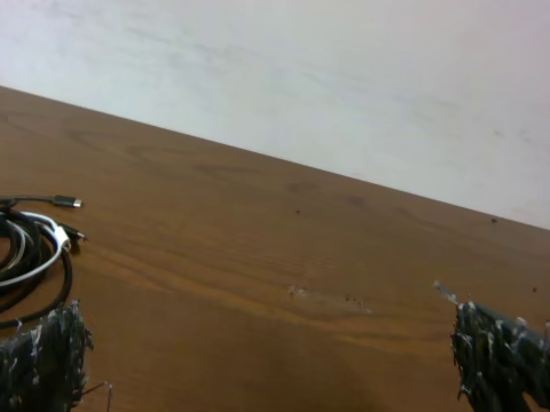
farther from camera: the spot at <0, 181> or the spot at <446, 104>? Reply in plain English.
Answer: Ranking the spot at <0, 181> and the spot at <446, 104> by depth, the farther comes out as the spot at <446, 104>.
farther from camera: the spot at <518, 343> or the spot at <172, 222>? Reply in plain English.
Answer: Ranking the spot at <518, 343> and the spot at <172, 222> by depth, the farther comes out as the spot at <172, 222>.
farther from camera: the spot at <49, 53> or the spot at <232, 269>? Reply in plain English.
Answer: Ranking the spot at <49, 53> and the spot at <232, 269> by depth, the farther comes out as the spot at <49, 53>.
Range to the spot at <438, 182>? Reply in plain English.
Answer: Relative to the camera, the spot at <438, 182> sits at a depth of 23.9 inches.
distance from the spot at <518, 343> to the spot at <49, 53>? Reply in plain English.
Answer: distance from the spot at <518, 343> to the spot at <49, 53> is roughly 27.6 inches
